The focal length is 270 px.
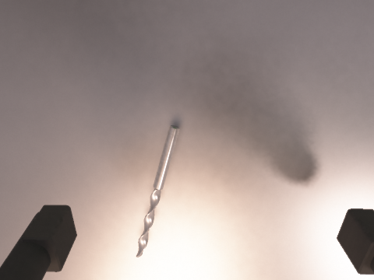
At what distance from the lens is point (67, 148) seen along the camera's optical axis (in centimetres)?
13.6

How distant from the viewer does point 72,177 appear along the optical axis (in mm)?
139

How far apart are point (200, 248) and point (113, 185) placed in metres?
0.054

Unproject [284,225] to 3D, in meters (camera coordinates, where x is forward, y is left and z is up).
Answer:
(0.129, -0.046, -0.040)

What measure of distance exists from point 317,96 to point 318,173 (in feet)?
0.111

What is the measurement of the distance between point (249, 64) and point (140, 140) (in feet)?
0.199

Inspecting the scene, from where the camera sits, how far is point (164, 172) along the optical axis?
0.416ft

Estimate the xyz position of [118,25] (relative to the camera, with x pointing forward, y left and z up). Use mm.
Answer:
(121, 30, 51)

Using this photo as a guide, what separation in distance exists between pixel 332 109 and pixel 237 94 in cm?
4.0

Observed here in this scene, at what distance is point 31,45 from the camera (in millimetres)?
129

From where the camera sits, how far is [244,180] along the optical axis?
5.00 inches

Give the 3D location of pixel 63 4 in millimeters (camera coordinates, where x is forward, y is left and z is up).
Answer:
(123, 56, 61)

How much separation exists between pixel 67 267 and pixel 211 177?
95mm

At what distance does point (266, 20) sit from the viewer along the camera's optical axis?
0.113 meters

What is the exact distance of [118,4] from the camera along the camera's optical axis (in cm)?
12.0

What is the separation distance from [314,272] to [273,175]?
52 millimetres

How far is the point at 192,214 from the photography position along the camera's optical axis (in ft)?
0.439

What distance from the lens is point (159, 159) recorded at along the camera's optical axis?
131mm
